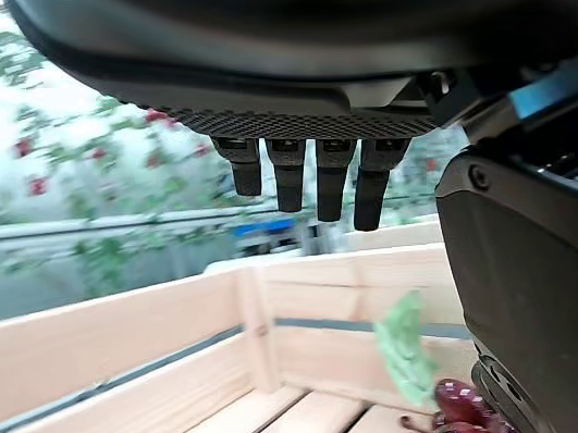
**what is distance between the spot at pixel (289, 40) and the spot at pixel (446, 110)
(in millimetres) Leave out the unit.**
31

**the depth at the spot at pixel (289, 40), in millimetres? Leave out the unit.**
51

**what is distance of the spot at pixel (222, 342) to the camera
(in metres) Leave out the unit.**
0.373

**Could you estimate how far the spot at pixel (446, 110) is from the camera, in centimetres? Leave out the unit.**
6.1

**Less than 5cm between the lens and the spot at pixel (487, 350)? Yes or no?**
no

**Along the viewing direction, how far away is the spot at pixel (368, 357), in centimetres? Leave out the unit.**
31.4

